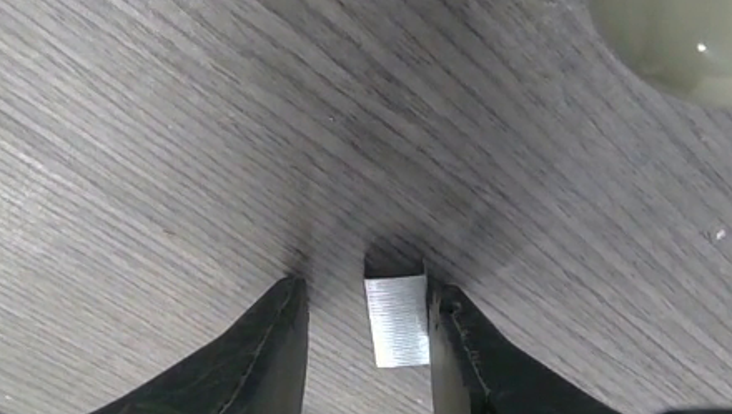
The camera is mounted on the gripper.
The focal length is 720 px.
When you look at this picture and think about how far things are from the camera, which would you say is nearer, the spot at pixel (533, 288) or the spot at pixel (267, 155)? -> The spot at pixel (267, 155).
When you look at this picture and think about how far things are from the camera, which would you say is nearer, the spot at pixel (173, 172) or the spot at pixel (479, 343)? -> The spot at pixel (479, 343).
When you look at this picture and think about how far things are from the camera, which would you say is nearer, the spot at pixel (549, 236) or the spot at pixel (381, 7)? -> The spot at pixel (381, 7).
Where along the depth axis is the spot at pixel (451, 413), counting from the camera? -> About 100 millimetres.
